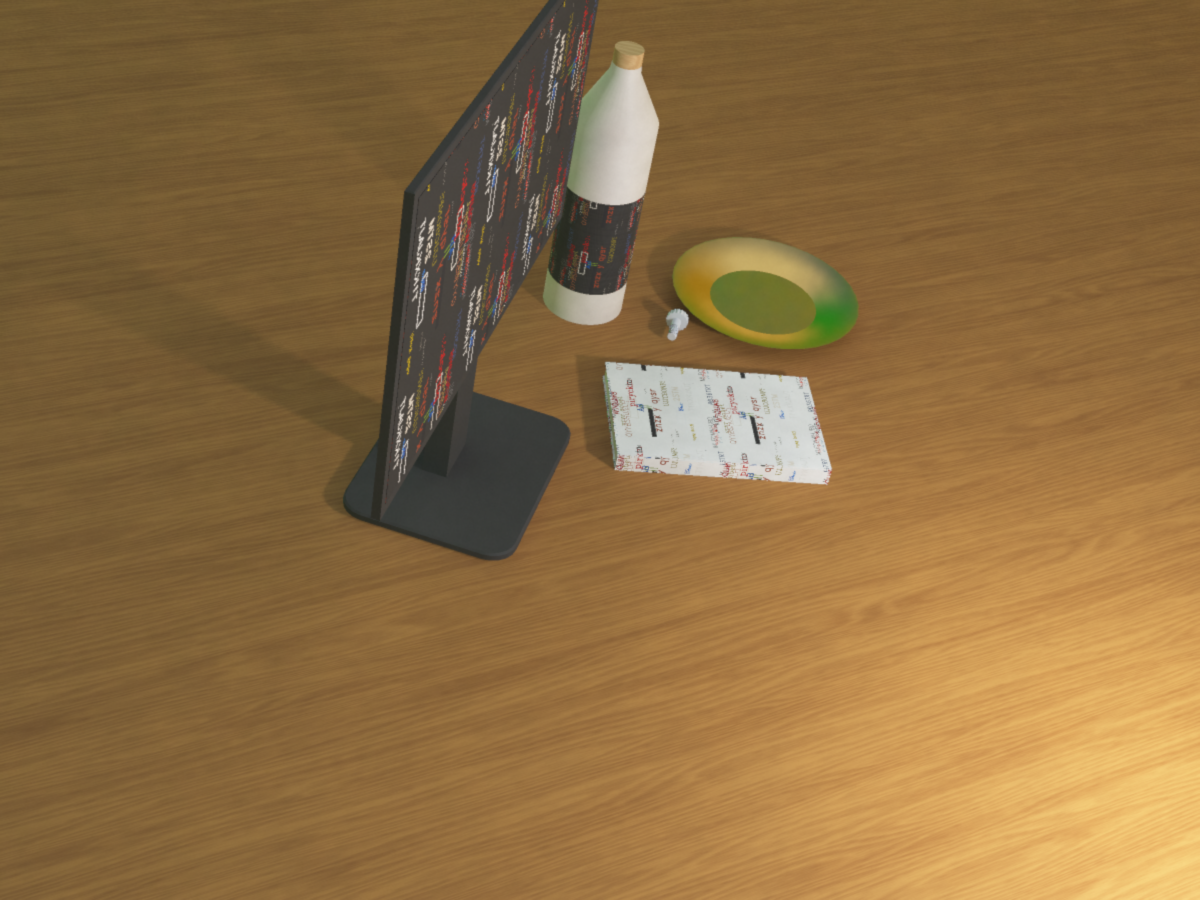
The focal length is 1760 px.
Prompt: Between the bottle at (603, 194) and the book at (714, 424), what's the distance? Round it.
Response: 0.3 metres

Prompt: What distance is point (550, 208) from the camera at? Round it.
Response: 1.7 metres

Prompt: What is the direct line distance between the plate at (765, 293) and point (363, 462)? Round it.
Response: 0.6 metres

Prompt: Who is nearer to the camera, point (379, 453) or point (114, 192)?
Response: point (379, 453)

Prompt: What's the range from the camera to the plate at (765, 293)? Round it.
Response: 2.0 metres

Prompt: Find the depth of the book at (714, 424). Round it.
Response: 1.8 metres

